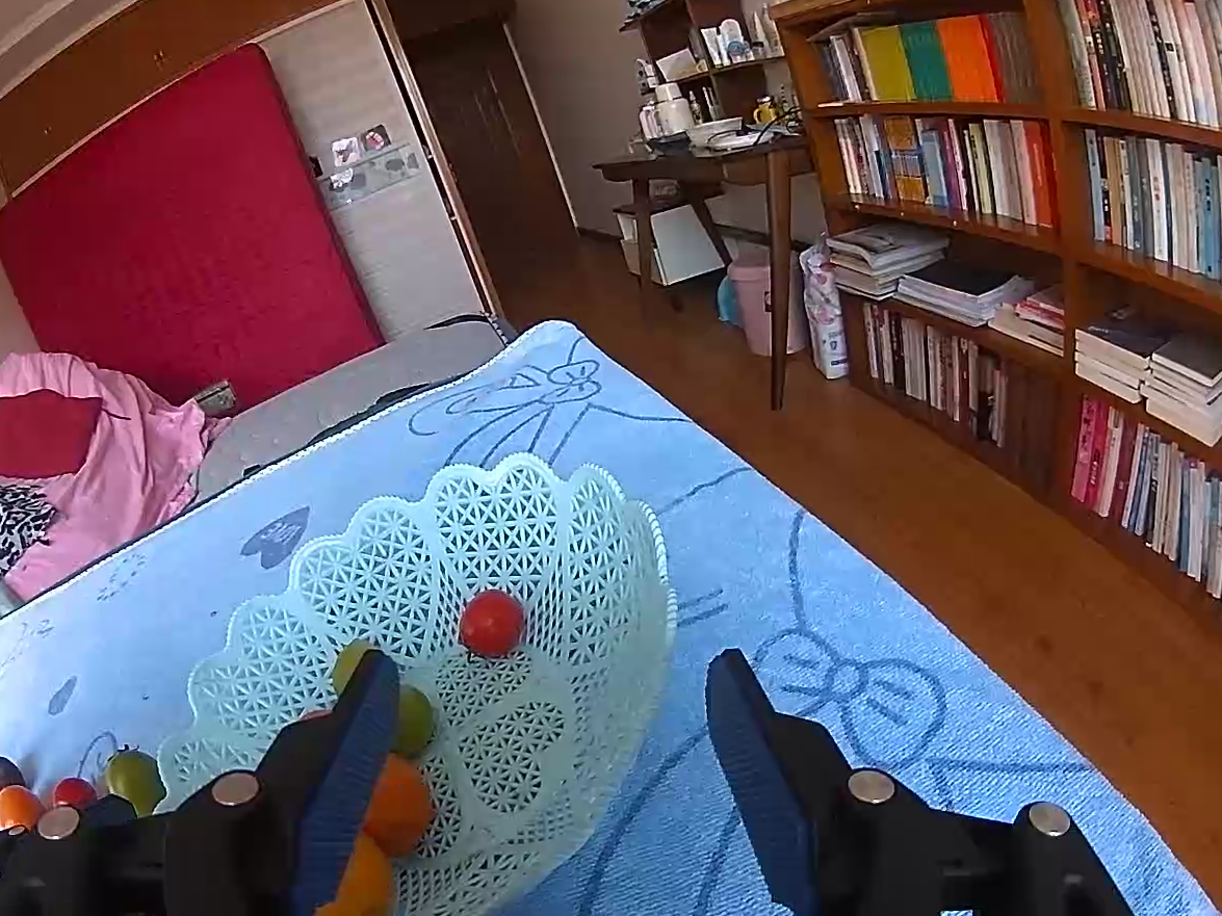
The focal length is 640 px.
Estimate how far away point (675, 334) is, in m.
2.561
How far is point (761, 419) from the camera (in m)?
1.799
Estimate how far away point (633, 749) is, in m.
0.149
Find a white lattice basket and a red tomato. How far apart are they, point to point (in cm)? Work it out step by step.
White lattice basket: pixel (534, 748), depth: about 22.1 cm
Red tomato: pixel (493, 621), depth: about 25.6 cm
Offset in the image plane: about 4.4 cm
Depth offset = 25.6 - 22.1 = 3.5 cm
Distance = sqrt(offset in the image plane^2 + depth offset^2) = sqrt(4.4^2 + 3.5^2) = 5.6 cm
